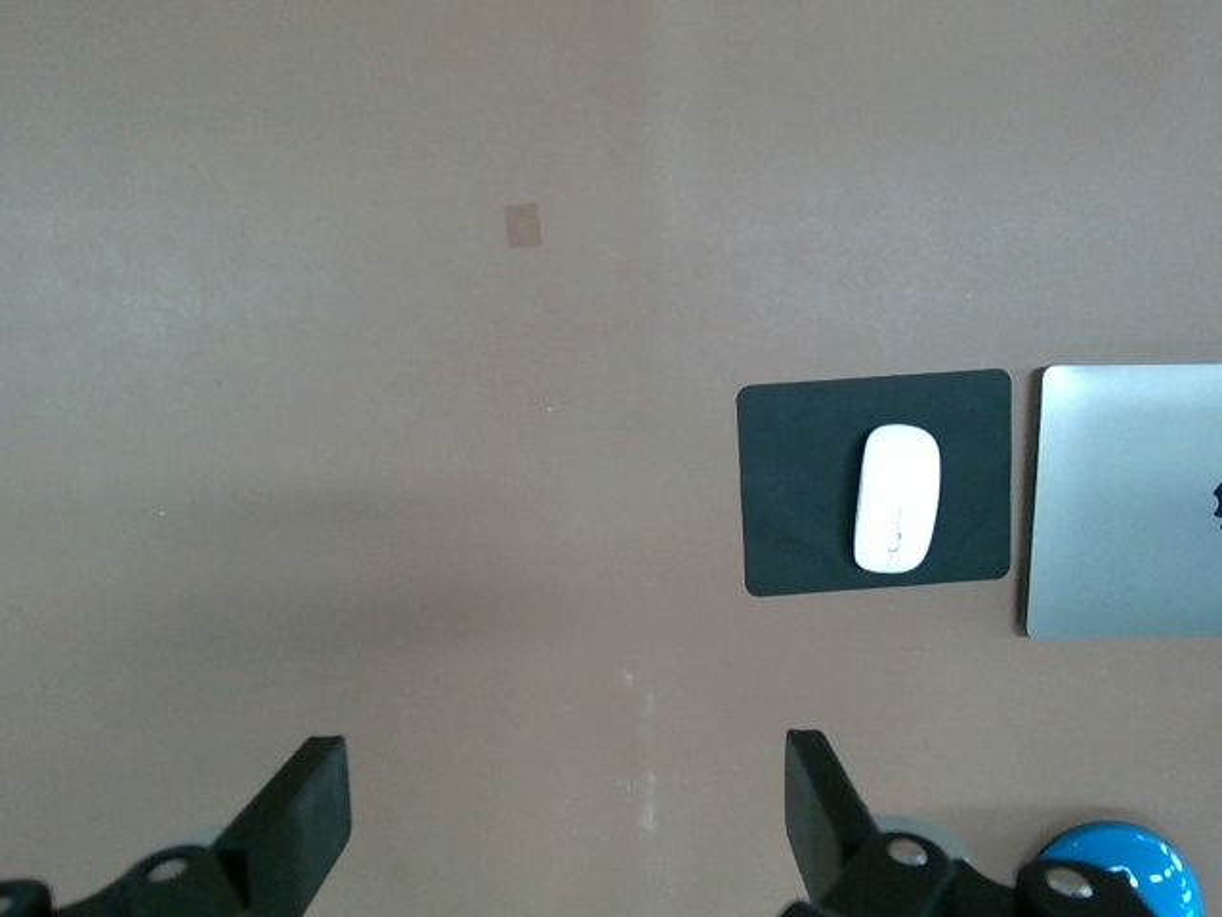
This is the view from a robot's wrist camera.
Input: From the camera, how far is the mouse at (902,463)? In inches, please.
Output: 22 inches.
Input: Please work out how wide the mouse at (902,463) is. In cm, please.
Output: 6 centimetres.
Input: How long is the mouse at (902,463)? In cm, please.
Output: 11 centimetres.
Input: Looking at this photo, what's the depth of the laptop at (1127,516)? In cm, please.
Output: 57 centimetres.
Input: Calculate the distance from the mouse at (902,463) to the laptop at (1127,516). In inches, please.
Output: 7 inches.
